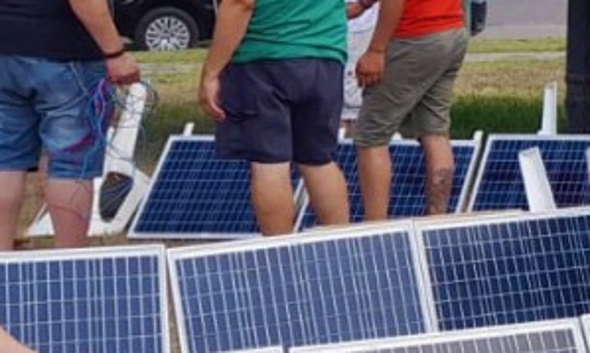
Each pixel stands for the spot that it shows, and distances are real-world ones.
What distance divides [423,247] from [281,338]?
536mm

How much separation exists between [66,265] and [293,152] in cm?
190

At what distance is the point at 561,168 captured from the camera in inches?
337

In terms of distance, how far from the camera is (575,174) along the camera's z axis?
28.2 feet

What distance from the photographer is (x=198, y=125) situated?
12322 millimetres

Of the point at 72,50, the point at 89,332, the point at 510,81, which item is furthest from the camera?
the point at 510,81

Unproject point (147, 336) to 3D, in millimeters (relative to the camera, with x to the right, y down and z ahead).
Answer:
(-414, 447, 5501)

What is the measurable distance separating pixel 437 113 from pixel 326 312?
8.93ft

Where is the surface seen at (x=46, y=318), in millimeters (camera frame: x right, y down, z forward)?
(-694, 397, 5493)

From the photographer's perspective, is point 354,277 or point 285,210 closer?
point 354,277

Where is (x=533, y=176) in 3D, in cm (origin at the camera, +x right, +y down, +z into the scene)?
(79, 0, 648)

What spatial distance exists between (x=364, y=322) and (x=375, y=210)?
234 cm

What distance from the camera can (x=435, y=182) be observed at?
27.1ft

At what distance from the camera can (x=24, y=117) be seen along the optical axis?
23.7 ft

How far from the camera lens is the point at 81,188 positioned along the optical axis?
23.4 ft

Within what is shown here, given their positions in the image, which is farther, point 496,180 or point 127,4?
point 127,4

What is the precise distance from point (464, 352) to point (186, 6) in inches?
548

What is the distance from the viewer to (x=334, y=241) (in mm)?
5786

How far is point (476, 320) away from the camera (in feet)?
19.1

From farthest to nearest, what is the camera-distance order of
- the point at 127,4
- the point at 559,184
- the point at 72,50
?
the point at 127,4, the point at 559,184, the point at 72,50

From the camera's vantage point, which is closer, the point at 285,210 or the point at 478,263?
the point at 478,263

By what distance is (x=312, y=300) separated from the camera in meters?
5.71

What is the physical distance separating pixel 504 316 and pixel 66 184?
1.93 m
